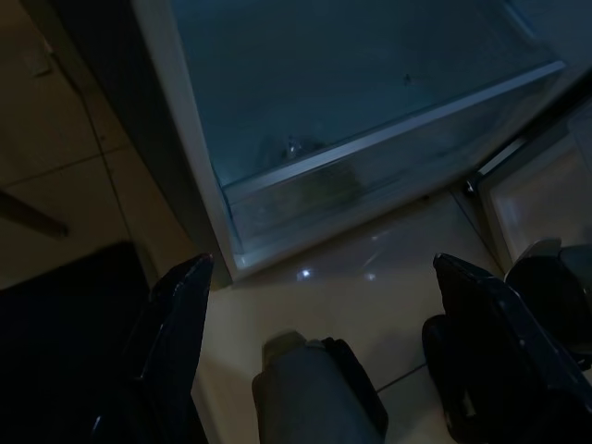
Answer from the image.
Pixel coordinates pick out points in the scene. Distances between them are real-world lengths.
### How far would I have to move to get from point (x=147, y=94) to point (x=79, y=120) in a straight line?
About 66.6cm, straight-line.

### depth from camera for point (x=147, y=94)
About 15.5cm.

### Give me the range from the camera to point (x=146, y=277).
Roughly 60.5cm from the viewpoint.

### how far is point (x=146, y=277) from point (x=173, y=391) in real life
The distance is about 57.7cm.

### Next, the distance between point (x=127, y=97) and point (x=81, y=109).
Close to 67.8cm.

